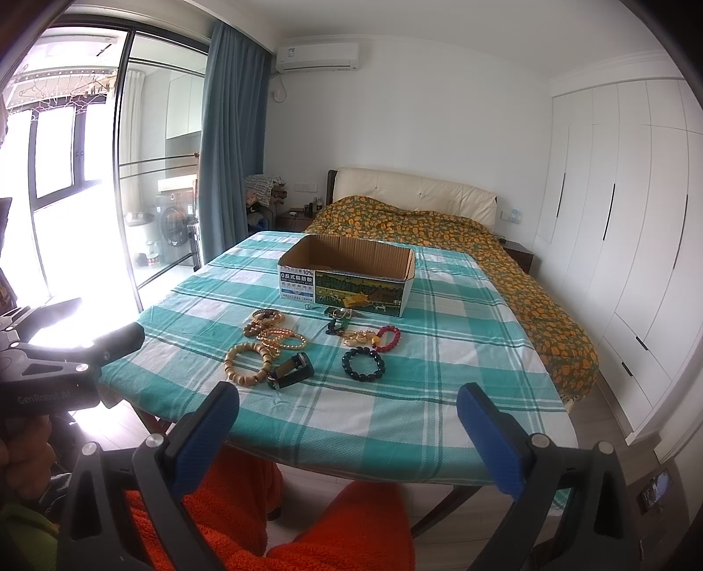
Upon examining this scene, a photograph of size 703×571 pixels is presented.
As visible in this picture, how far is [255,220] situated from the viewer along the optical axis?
2.42m

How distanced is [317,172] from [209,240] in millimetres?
1391

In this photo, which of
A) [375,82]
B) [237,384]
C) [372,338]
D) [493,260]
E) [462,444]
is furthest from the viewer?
[375,82]

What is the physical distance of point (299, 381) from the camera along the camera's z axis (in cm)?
39.1

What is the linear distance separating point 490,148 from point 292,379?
2.97m

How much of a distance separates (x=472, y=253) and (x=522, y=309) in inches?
35.30

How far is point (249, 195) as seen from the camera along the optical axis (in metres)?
2.29

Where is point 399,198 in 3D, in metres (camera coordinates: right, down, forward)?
(0.517, -1.024, 2.454)

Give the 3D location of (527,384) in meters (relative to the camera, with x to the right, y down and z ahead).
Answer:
(0.323, 0.143, 0.390)

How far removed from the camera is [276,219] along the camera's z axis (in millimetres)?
2721

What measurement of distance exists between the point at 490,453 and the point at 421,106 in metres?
2.99

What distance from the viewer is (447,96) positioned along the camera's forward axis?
2020mm

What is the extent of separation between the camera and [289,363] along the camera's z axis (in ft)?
1.31

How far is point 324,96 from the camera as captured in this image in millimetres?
2221

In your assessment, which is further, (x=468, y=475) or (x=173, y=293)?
(x=173, y=293)

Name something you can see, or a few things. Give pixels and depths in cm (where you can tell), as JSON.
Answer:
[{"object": "open cardboard box", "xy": [346, 276], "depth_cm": 54.3}, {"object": "glass sliding door", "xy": [88, 198]}, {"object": "red bead bracelet", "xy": [389, 338]}, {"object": "large wooden bead bracelet", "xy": [247, 363]}, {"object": "dark bead bracelet", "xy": [363, 363]}, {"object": "black watch", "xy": [290, 370], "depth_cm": 39.8}]

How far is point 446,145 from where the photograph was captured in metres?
2.28

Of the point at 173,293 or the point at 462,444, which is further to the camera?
the point at 173,293
